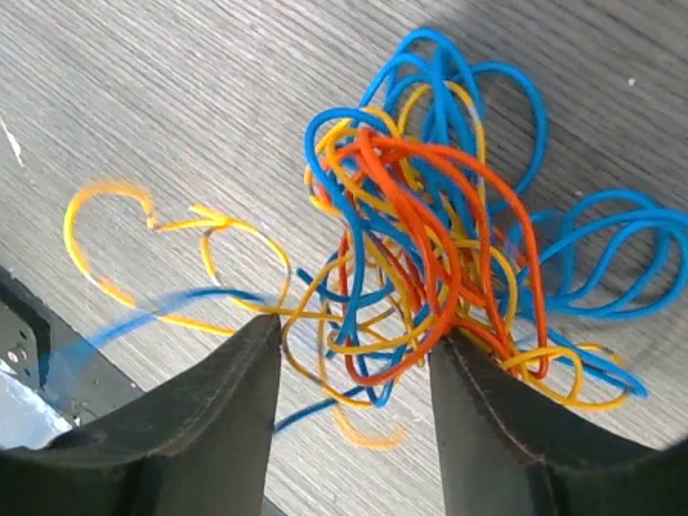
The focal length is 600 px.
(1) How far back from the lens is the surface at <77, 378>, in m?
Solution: Estimated at 0.344 m.
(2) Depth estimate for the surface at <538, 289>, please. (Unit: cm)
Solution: I'd say 12.8 cm.
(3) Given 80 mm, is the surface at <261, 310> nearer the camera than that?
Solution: Nope.
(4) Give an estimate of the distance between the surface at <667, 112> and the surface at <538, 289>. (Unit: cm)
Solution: approx 4.3 cm
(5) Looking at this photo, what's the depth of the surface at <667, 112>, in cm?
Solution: The camera is 11.1 cm from the surface at <667, 112>.
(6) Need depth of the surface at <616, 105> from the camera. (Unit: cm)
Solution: The depth is 11.5 cm.
